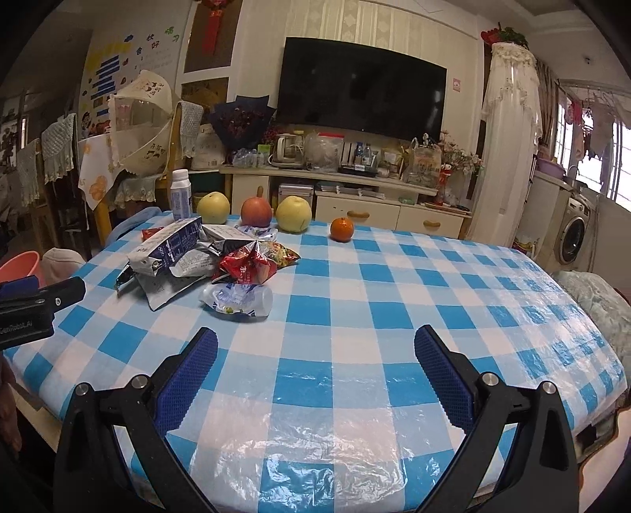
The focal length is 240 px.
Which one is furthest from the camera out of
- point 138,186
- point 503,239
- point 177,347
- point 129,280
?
point 503,239

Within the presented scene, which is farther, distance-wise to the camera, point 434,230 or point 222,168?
point 434,230

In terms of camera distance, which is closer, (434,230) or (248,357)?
(248,357)

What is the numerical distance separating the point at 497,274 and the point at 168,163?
1690 millimetres

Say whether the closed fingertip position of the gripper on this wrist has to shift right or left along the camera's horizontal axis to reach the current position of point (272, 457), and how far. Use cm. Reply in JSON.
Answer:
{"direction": "left", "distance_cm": 3.7}

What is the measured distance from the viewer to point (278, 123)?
1.519 m

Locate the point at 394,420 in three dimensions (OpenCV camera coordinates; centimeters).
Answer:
(7.1, 14.8, 18.3)

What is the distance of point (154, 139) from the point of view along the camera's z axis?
104.3cm

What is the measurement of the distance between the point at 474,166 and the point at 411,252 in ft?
4.906

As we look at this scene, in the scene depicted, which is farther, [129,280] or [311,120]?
[311,120]

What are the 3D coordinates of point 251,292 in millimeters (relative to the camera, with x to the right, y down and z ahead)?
(-81, 38, 291)

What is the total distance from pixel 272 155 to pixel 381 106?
863 millimetres

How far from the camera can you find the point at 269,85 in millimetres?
1404

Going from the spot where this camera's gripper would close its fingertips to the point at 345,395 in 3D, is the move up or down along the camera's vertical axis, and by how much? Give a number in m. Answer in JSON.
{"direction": "down", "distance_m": 0.093}

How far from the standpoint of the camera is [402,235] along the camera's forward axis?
0.600 metres

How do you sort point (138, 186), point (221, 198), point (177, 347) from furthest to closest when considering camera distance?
point (138, 186)
point (221, 198)
point (177, 347)

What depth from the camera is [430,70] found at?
125.9 cm

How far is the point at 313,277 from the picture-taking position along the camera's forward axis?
38.9 centimetres

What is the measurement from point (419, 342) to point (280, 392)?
0.155m

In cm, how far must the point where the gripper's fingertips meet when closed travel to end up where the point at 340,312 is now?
19.4

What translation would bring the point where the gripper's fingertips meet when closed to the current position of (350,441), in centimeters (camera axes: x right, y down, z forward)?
(2.7, 11.7, 3.4)

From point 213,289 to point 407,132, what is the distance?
5.813 feet

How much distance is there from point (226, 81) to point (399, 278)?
6.086 ft

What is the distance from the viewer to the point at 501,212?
54.10 inches

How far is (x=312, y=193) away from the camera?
1470mm

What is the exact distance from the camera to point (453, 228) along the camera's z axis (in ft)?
5.252

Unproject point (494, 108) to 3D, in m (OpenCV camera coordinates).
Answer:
(1.327, -1.141, 1.174)
